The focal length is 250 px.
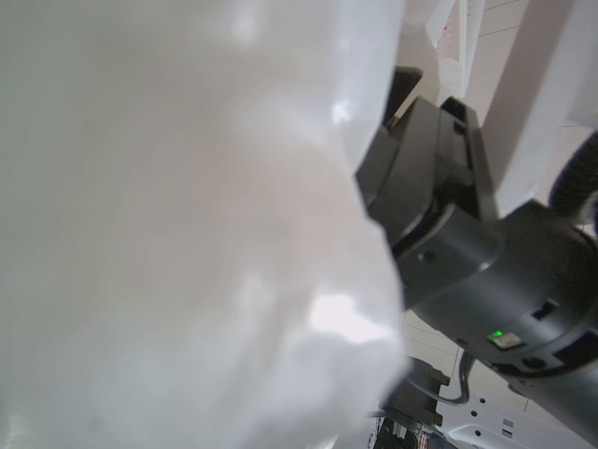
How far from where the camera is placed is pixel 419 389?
0.38m

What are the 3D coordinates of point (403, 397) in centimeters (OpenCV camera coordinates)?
(15.2, 24.0, 38.6)

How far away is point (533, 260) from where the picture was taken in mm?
98

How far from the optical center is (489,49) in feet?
1.74

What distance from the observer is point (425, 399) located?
0.38 meters

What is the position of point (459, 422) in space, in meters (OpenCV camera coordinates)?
(0.201, 0.235, 0.338)

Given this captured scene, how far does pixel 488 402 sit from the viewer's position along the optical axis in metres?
0.33

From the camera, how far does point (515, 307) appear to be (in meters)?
0.10

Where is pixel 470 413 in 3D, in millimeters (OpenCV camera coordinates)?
(213, 222, 337)

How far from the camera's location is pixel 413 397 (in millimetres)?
382

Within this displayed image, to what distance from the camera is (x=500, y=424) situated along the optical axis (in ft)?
1.04

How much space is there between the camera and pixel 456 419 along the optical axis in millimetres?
342
